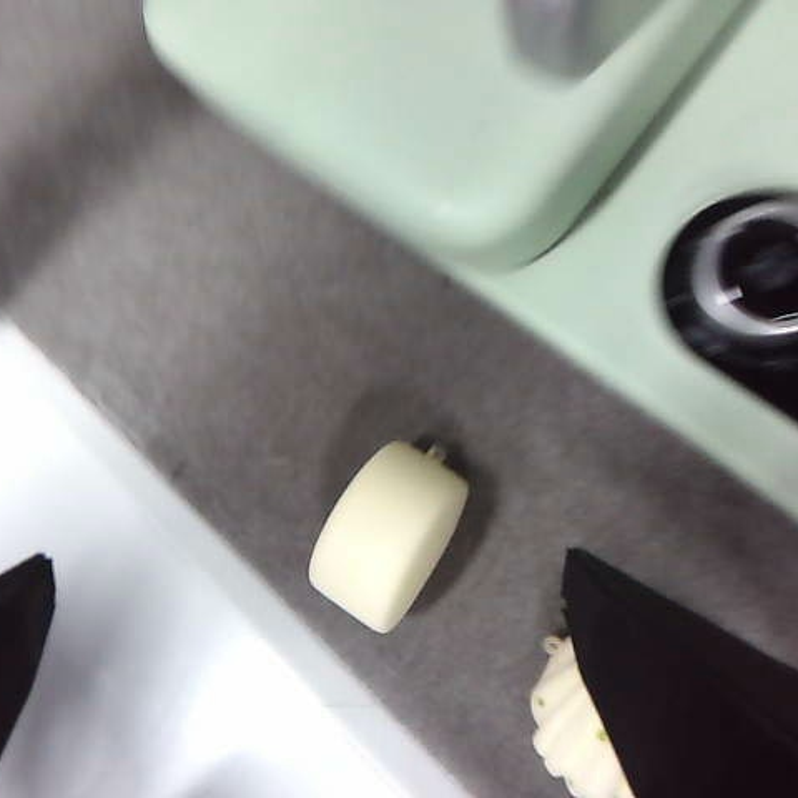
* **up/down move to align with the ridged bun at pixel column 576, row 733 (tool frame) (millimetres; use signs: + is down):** +110
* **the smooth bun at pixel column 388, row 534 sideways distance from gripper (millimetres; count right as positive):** +26
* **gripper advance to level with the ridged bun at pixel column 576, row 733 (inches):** 3.0
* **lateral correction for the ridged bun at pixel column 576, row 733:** right
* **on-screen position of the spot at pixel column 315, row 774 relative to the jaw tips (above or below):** below
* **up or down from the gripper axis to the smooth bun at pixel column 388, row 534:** down
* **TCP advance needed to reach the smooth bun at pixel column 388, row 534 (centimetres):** 10.9
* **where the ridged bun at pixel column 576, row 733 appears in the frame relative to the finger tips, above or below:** below
